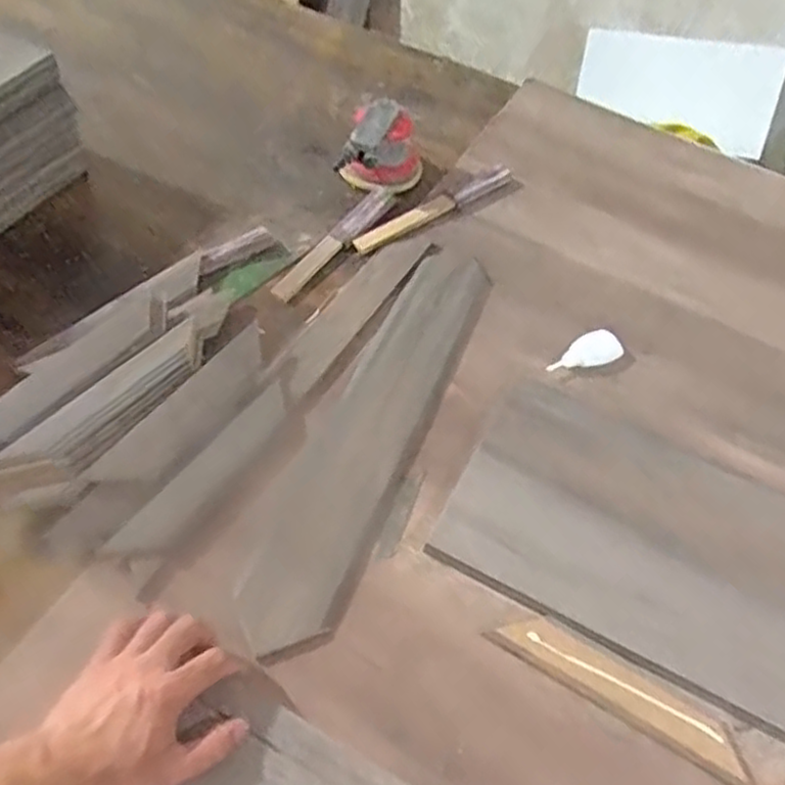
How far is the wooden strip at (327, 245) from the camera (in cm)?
88.5
